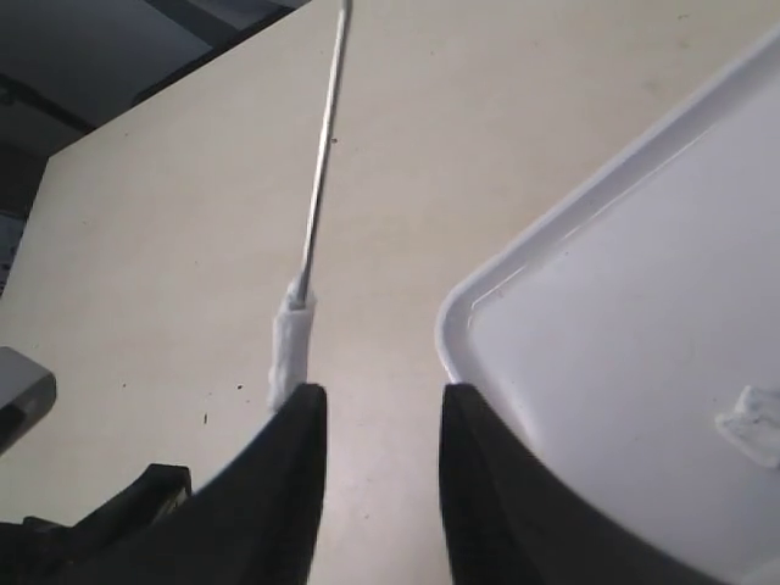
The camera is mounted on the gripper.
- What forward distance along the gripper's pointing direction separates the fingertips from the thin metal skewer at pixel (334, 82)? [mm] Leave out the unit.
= 436
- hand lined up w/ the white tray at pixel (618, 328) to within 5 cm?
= No.
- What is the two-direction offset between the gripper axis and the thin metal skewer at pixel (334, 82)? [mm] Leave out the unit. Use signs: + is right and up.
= [-40, 40]
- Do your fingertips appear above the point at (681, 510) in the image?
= Yes.
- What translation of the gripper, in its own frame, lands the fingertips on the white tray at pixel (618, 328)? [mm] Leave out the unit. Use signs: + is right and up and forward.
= [113, -57, 159]
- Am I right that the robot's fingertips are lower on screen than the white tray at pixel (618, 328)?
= Yes.
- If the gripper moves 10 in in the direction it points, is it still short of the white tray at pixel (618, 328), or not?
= No.
